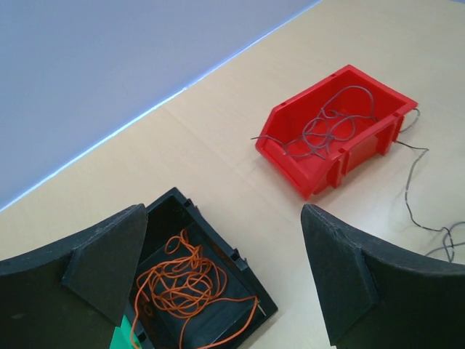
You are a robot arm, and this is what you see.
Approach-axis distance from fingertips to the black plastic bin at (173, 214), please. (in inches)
Approx. 4.4 inches

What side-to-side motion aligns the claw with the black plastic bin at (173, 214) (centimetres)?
Left: 7.2 centimetres

